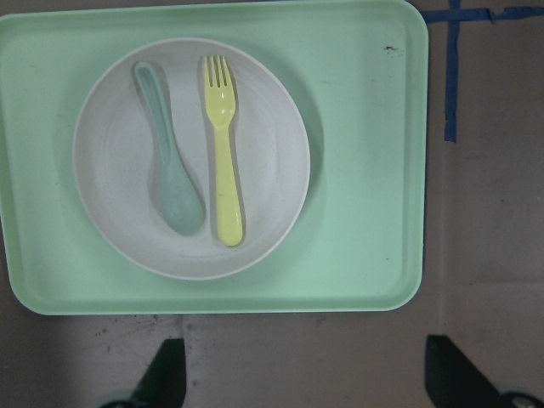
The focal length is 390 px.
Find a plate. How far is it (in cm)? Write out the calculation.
Location: (114, 148)
Opposite edges: (191, 37), (191, 279)
Span in pixels = 279 - 37 = 242 px
Physical span ≈ 20.6 cm
Depth = focal length × physical span / span in pixels = 390 × 20.6 / 242 = 33.2 cm
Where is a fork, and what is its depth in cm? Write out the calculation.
Location: (219, 93)
Opposite edges: (217, 55), (229, 246)
Span in pixels = √((229 - 217)² + (246 - 55)²) = 191 px
Physical span ≈ 16.4 cm
Depth = focal length × physical span / span in pixels = 390 × 16.4 / 191 = 33.5 cm
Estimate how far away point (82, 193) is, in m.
0.333
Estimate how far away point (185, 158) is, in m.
0.347
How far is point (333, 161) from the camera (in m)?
0.347
